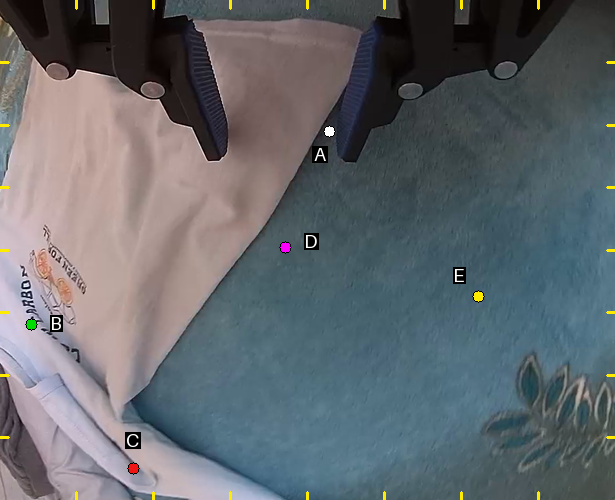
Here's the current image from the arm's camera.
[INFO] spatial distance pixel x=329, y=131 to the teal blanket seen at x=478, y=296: 9.5 cm
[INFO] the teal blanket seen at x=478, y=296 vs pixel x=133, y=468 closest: the teal blanket seen at x=478, y=296
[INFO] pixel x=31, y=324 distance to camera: 23.4 cm
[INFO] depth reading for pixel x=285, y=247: 15.2 cm
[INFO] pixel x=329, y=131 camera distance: 13.7 cm
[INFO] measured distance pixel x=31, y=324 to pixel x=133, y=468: 17.1 cm
